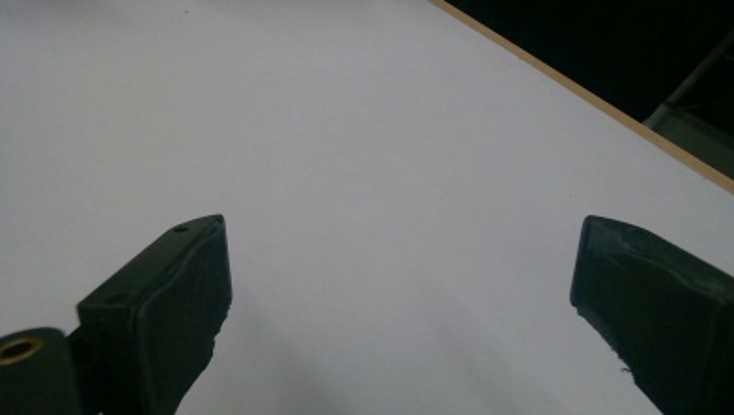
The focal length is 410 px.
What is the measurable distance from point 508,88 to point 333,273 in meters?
0.271

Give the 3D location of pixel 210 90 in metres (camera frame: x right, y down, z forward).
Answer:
(-0.091, -0.068, 0.234)

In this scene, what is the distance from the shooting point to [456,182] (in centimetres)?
23.8

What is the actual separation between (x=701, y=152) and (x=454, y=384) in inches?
66.49

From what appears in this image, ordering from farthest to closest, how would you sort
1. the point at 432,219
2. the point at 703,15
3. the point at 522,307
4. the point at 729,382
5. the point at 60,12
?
the point at 703,15, the point at 60,12, the point at 432,219, the point at 522,307, the point at 729,382

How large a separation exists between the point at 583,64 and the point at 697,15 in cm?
34.1

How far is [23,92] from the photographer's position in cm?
19.2

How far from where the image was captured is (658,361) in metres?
0.073

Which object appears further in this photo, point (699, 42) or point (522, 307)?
point (699, 42)

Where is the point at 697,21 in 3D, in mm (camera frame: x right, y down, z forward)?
(1027, -577, 1256)

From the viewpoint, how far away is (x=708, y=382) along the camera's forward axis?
2.48 inches

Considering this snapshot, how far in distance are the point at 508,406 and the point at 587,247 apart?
8.5 centimetres

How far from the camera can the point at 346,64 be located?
30.4 cm

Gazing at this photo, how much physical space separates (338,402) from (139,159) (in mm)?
136

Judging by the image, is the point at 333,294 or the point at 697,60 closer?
the point at 333,294

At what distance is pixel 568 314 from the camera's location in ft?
0.618

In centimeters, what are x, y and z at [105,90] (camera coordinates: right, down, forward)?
(-13.5, -6.1, 20.9)

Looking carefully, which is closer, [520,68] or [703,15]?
[520,68]

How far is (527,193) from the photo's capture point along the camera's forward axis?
0.821 ft

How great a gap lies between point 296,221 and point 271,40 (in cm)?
17.8

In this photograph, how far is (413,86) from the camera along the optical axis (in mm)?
309

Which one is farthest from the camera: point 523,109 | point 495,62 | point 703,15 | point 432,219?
point 703,15

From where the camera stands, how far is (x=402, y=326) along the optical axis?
0.525 feet
